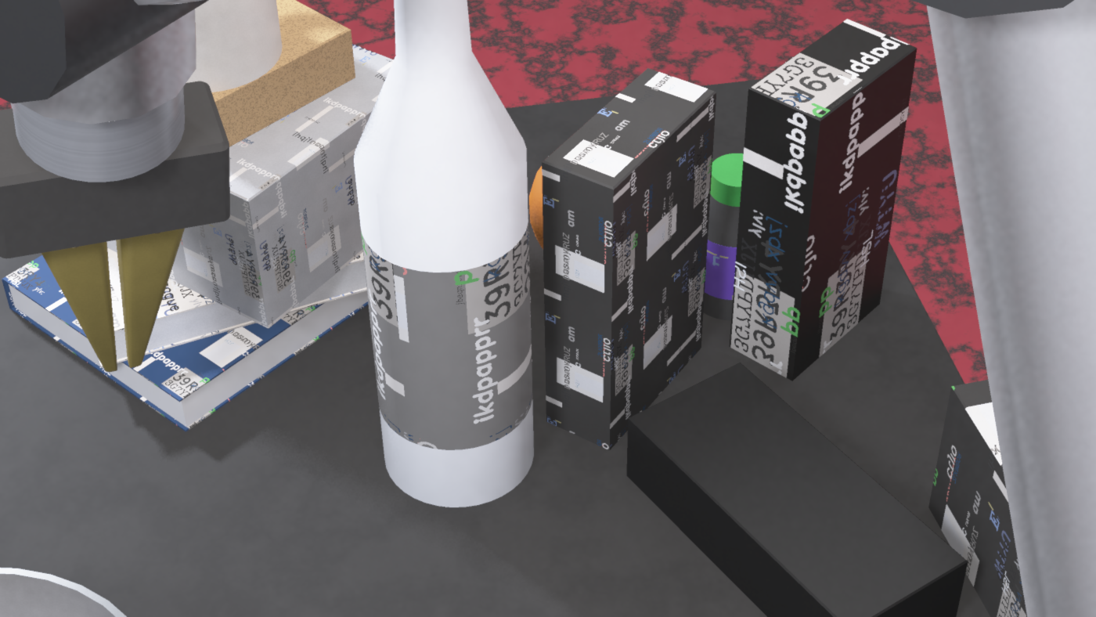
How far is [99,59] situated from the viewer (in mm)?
607

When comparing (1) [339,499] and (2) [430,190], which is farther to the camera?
(1) [339,499]

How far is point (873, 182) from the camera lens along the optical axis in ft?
2.952

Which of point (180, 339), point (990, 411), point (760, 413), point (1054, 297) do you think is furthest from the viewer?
point (180, 339)

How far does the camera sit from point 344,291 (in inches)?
37.60

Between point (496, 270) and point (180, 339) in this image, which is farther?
point (180, 339)

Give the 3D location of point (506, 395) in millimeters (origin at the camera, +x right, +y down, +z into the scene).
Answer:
(-20, 41, 832)

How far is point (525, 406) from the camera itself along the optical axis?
0.854 metres

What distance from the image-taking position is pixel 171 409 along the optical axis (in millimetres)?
912

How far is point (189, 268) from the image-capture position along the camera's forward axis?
915 millimetres

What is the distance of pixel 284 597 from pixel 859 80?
0.368 m

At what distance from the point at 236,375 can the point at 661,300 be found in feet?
0.748

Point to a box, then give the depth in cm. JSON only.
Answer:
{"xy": [818, 195], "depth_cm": 85.7}

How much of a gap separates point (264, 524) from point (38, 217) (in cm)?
22.2

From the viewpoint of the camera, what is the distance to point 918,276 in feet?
6.849

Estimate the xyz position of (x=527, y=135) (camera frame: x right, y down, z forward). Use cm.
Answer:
(-1.3, -10.8, 110.7)

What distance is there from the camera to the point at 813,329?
0.924m

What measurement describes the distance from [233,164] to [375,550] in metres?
0.203
